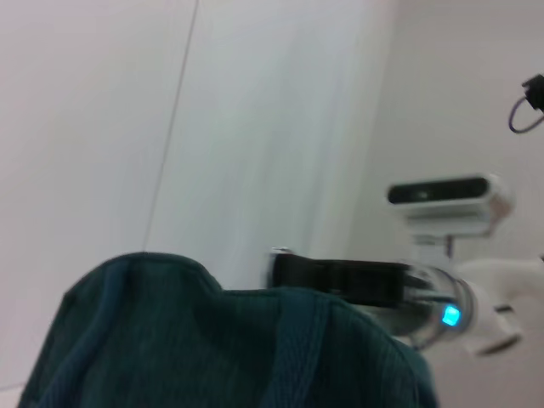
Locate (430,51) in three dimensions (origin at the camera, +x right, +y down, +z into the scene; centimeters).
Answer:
(51.1, -48.5, 163.0)

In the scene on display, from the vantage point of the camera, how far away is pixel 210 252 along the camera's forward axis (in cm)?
86.2

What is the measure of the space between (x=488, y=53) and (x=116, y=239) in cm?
136.4

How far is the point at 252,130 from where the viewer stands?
910mm

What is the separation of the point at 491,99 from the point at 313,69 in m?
0.742

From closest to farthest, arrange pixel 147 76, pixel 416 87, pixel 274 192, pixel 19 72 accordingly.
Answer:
pixel 19 72 < pixel 147 76 < pixel 274 192 < pixel 416 87

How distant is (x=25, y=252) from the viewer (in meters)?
0.525

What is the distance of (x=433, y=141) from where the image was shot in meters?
1.615

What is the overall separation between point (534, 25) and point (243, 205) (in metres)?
1.165

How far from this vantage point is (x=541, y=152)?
1521 millimetres

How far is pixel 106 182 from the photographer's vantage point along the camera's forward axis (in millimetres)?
609

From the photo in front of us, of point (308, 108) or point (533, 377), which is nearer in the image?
point (308, 108)

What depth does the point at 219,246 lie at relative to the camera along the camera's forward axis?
2.912 feet

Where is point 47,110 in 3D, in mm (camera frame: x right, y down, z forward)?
(-217, -95, 516)

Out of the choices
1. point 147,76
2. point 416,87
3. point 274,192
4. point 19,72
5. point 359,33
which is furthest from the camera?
point 416,87

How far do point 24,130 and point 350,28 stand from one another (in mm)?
966

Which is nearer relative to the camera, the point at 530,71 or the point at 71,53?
the point at 71,53

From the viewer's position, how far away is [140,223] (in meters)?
0.680

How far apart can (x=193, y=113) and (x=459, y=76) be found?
1139 mm

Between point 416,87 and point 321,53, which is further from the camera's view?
point 416,87

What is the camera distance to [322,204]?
1.358 meters

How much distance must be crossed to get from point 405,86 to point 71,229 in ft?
4.326

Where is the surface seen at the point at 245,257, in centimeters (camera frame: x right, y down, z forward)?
(-4.1, 9.7, 98.7)
